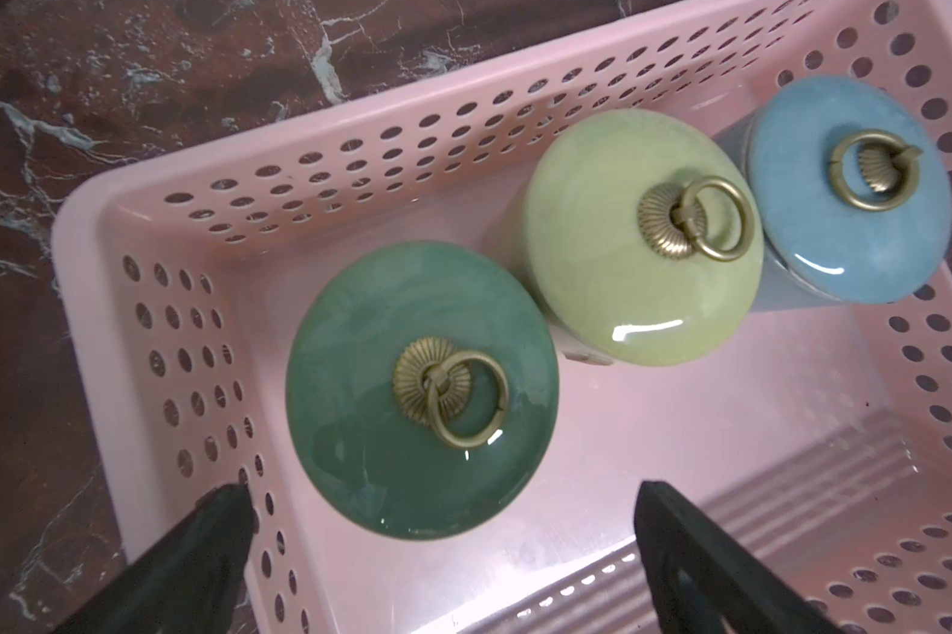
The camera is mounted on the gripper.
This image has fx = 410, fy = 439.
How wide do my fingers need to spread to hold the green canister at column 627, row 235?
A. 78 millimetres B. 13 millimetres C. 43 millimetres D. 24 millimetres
A. 78 millimetres
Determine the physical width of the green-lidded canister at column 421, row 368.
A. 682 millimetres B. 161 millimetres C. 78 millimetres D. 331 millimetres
C. 78 millimetres
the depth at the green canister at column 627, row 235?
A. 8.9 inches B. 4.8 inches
B. 4.8 inches
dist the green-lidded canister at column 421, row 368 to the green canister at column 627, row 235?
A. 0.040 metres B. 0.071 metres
B. 0.071 metres
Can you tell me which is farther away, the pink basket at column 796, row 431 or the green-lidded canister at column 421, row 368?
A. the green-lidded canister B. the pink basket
B. the pink basket
